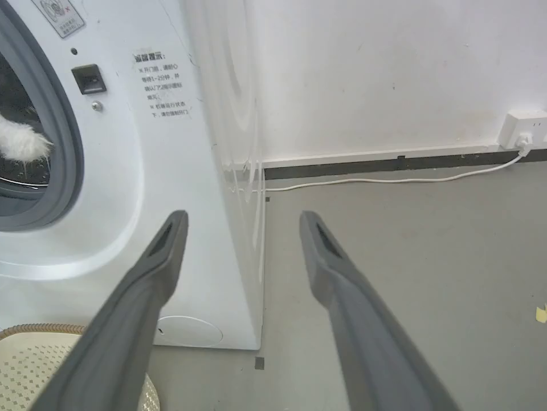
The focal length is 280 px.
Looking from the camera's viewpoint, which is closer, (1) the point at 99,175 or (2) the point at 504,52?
(1) the point at 99,175

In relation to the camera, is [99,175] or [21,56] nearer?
[21,56]

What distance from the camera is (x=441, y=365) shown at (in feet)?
1.59

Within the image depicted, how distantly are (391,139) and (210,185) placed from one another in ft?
2.13

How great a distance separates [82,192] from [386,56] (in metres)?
0.68

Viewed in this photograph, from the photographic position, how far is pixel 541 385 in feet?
1.48

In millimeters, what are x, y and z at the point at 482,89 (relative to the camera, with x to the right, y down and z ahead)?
(482, -267, 716)

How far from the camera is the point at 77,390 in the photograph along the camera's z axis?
0.05m

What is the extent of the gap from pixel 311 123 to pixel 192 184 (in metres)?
0.56

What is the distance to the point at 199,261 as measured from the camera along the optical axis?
33.3 centimetres

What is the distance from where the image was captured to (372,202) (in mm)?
771

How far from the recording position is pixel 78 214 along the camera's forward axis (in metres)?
0.32

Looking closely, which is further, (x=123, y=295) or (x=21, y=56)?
(x=21, y=56)

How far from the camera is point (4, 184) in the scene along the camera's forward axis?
39.7cm

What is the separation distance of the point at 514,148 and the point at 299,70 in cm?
59.9

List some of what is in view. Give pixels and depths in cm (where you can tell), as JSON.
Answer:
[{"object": "white cable", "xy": [386, 180]}, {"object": "wall socket", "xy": [524, 128], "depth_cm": 77.9}]

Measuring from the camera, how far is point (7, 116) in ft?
0.84

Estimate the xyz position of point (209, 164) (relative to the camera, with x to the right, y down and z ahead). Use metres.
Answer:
(-0.059, -0.038, 0.255)
